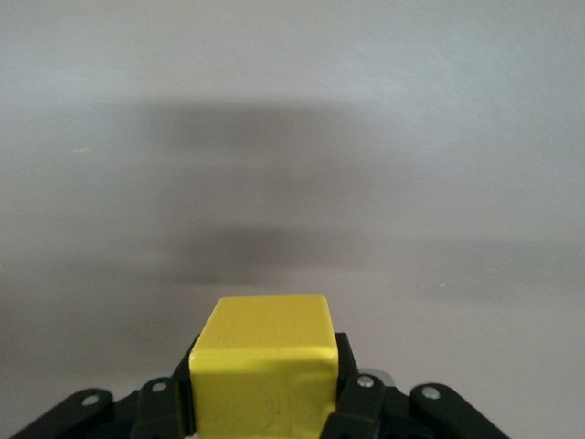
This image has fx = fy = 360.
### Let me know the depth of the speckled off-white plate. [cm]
I can't find the speckled off-white plate in this picture.

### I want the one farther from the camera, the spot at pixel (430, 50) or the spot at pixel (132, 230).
The spot at pixel (132, 230).

